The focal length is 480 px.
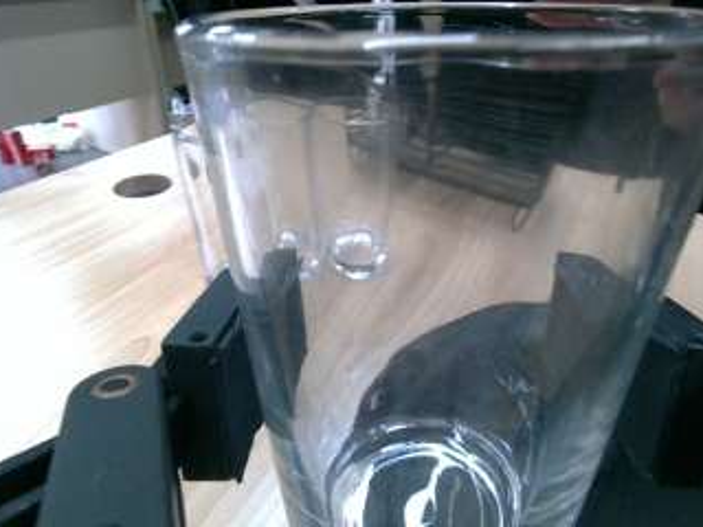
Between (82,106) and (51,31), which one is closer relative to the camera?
(51,31)

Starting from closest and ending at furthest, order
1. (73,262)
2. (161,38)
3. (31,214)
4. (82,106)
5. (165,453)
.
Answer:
1. (165,453)
2. (73,262)
3. (31,214)
4. (82,106)
5. (161,38)

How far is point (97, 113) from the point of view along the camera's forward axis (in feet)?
6.80

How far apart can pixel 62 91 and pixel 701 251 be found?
1768 mm

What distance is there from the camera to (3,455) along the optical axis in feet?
0.72

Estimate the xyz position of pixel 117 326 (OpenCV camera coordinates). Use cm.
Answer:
(-13.8, 3.7, 29.1)

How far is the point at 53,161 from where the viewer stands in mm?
2056

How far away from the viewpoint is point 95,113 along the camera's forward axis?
6.818 feet

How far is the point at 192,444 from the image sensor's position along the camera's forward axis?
0.08m

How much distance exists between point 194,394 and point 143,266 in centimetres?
29.3

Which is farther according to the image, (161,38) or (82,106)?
(161,38)

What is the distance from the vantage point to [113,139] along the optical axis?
6.965ft

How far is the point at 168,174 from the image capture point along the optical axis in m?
0.47

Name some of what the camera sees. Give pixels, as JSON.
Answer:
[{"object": "glass", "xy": [464, 220]}]

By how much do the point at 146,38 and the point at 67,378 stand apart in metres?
1.79

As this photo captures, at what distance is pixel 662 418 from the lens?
6.9cm

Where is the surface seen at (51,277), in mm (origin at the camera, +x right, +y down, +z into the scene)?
(-199, 10, 329)

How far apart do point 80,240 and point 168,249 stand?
0.223 ft
